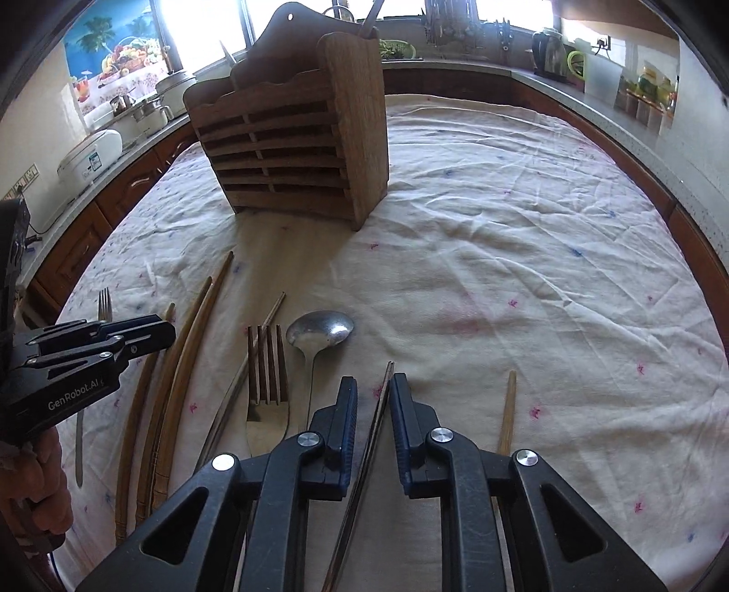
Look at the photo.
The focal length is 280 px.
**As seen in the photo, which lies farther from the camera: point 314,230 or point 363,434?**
Point 314,230

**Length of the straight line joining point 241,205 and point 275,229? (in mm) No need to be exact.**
60 mm

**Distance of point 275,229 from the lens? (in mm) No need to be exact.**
210 mm

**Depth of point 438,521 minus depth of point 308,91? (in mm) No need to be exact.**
-30 mm

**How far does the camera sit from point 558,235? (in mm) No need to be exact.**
173 mm

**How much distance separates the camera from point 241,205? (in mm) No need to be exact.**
230 mm

